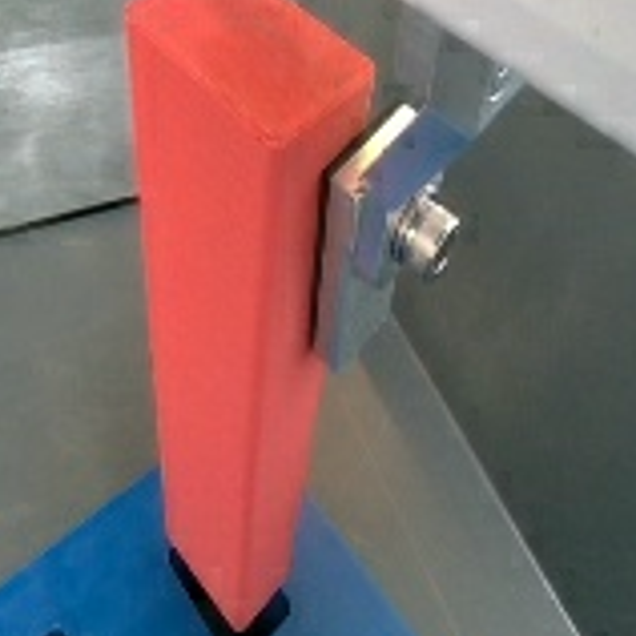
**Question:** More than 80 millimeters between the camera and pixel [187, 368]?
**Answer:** yes

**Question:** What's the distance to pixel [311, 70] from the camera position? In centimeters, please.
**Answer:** I'd estimate 11.1 centimeters.

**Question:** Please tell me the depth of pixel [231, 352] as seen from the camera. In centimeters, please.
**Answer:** The depth is 13.7 centimeters.

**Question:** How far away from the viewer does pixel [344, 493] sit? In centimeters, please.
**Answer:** Approximately 31.9 centimeters.

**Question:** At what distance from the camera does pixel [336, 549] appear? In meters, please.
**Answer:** About 0.244 meters.

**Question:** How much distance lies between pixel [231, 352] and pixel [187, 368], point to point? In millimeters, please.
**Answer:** Estimated: 22 millimeters.

